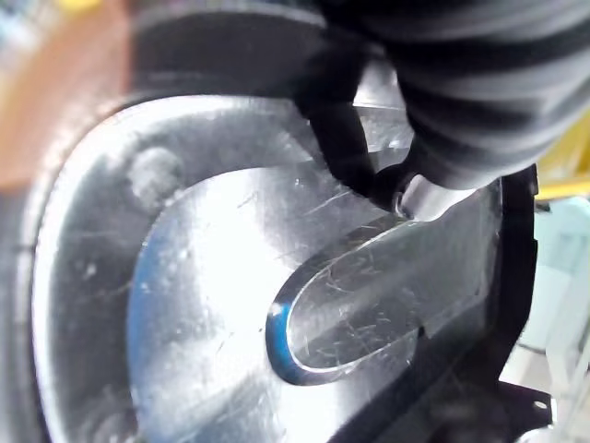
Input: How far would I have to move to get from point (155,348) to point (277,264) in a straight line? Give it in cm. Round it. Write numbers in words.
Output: four centimetres
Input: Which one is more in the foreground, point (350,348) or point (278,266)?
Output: point (278,266)
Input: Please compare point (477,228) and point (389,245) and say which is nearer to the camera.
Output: point (389,245)
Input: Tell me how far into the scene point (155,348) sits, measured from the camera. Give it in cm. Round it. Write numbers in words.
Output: seven centimetres
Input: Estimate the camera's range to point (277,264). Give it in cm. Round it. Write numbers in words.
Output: nine centimetres
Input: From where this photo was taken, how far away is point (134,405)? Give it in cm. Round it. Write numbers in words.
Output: seven centimetres
